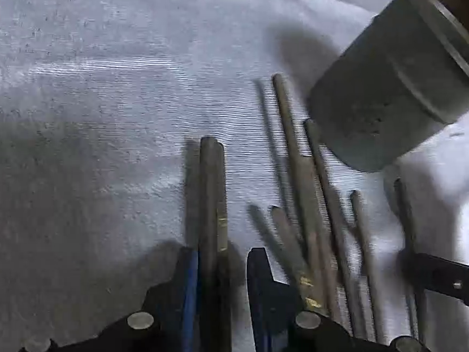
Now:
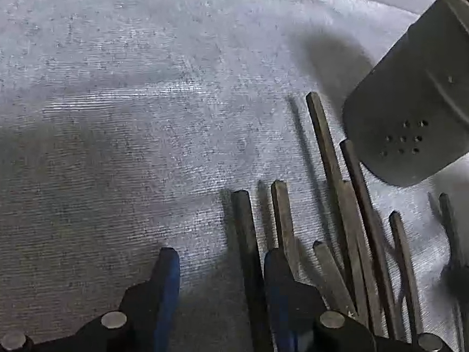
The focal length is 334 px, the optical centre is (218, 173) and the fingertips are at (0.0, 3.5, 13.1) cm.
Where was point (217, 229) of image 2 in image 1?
[178, 191]
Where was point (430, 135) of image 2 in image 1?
[390, 117]
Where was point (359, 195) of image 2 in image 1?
[320, 173]
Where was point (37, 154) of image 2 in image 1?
[17, 114]
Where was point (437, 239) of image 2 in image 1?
[395, 223]
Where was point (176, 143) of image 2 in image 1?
[145, 110]
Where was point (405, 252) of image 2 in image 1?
[364, 231]
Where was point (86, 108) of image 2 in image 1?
[65, 74]
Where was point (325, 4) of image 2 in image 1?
[302, 2]
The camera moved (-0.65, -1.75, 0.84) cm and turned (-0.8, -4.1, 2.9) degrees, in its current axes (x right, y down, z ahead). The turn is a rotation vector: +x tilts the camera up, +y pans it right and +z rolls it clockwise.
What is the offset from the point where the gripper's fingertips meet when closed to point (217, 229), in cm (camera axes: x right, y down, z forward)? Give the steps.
Same point in image 1: (178, 191)
Lens distortion: small
With the camera's turn undone = (178, 191) rotated by (0.8, 4.1, -2.9) degrees = (203, 188)
Disparity in y = 188 - 229 = -41 px
Pixels from centre = 188 - 173 = 15 px
Depth = (focal length × move down - pixels from centre × move ahead) / disparity = (334 × (-1.75) - 15 × 0.84) / (-41) = (-584.5 - 12.6) / (-41) = -597.1 / (-41) = 14.6 cm
Right of the camera = (x - centre x) × depth / focal length = (217 - 218) × 14.6 / 334 = 0.0 cm
Down from the camera = (y - centre y) × depth / focal length = (229 - 173) × 14.6 / 334 = 2.4 cm
Offset = (right, down, depth) - fingertips = (0.0, 2.4, 14.6) - (0.0, 3.5, 13.1) = (0.0, -1.1, 1.5) cm
Between the fingers? no
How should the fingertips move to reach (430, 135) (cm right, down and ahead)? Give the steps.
Same point in image 1: (390, 117)
Lens distortion: large, but it has little effect on this depth
With the camera's turn undone = (390, 117) rotated by (0.8, 4.1, -2.9) degrees = (419, 100)
Disparity in y = 100 - 135 = -35 px
Pixels from centre = 100 - 173 = -73 px
Depth = (focal length × move down - pixels from centre × move ahead) / disparity = (334 × (-1.75) - (-73) × 0.84) / (-35) = (-584.5 - (-61.32)) / (-35) = -523.18 / (-35) = 14.9 cm
Right of the camera ≈ 11.2 cm
Down from the camera ≈ -2.0 cm
Offset = (right, down, depth) - fingertips = (11.2, -2.0, 14.9) - (0.0, 3.5, 13.1) = (11.2, -5.5, 1.8) cm
Between the fingers? no
